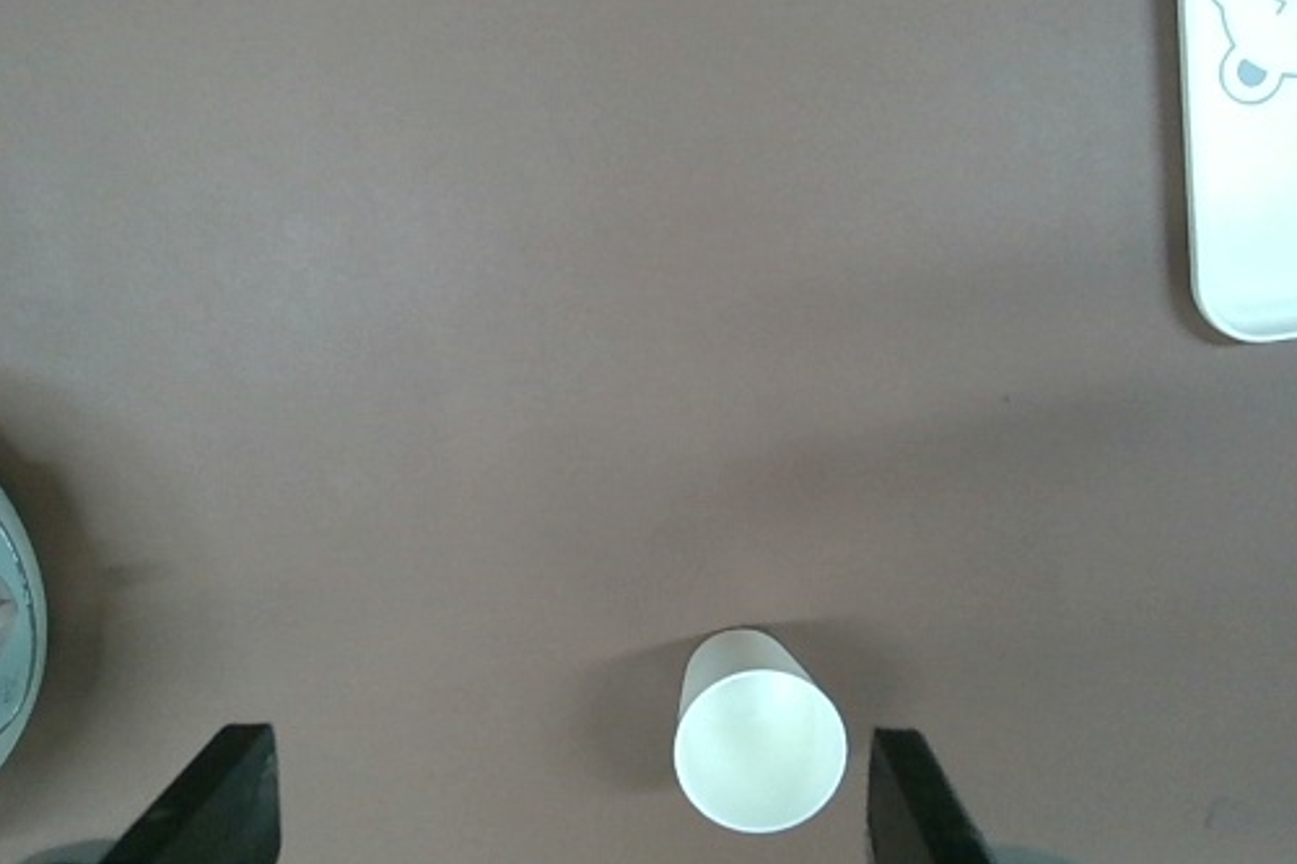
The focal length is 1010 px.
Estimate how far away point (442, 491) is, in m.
0.515
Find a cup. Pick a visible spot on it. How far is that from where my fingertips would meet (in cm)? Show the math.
Where the fingertips would meet: at (572, 783), depth: about 16.4 cm
Cup: at (758, 740), depth: about 43.7 cm
Ahead = object depth - fingertip depth = 43.7 - 16.4 = 27.3 cm
Right of the fingertips: about 6.4 cm
Down from the fingertips: about 8.5 cm
Total distance = sqrt(ahead^2 + right^2 + down^2) = sqrt(27.3^2 + 6.4^2 + 8.5^2) = 29.3 cm
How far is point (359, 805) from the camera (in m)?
0.537
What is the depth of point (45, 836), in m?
0.537
